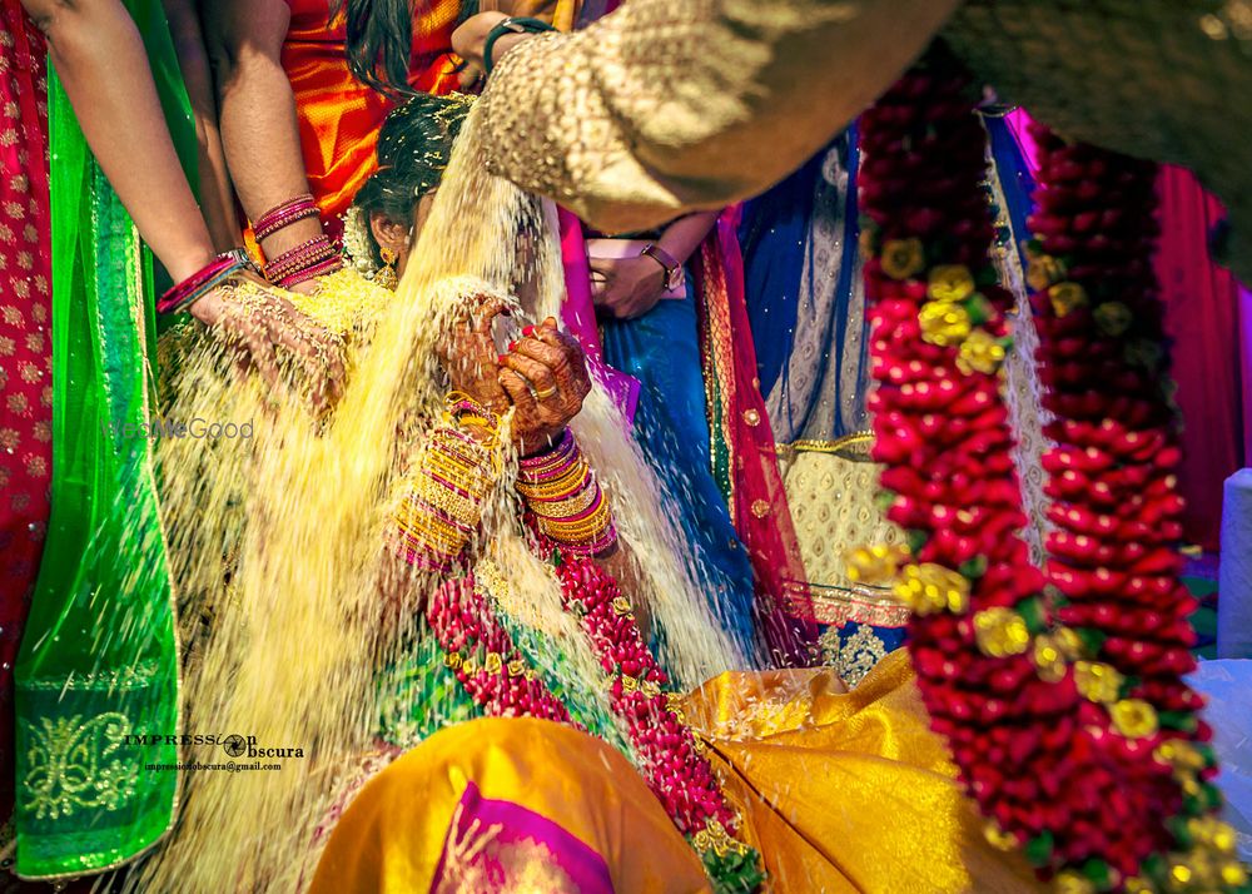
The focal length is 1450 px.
Question: Measure the pink bangle seen at 203,281 for me, longest side.
Answer: 77 millimetres

Question: How long do you think the stack of bangles seen at 448,487 is?
Answer: 109 millimetres

